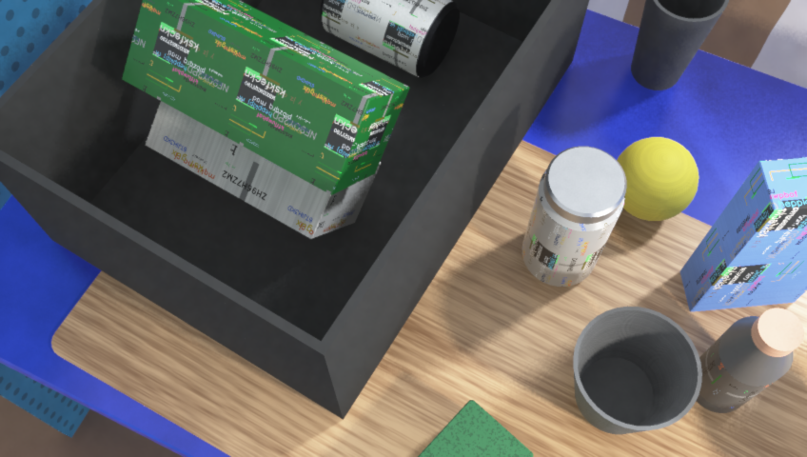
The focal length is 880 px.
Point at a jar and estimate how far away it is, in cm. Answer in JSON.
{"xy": [573, 215], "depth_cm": 62.4}
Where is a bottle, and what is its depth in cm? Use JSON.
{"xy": [748, 359], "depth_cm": 60.4}
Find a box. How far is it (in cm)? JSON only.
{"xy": [755, 243], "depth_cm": 60.6}
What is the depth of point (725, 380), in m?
0.637
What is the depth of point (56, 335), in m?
0.726
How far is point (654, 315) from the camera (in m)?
0.650
